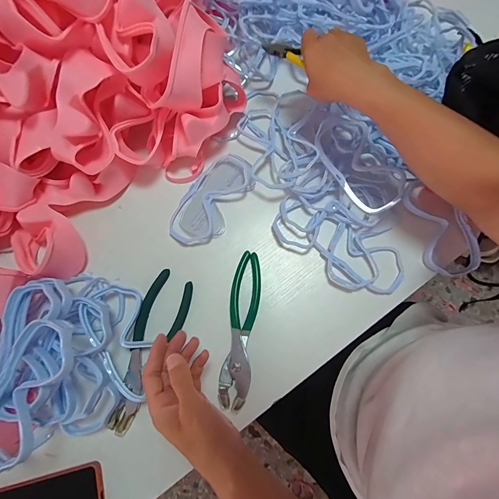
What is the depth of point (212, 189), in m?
0.441
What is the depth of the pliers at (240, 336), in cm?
41.1
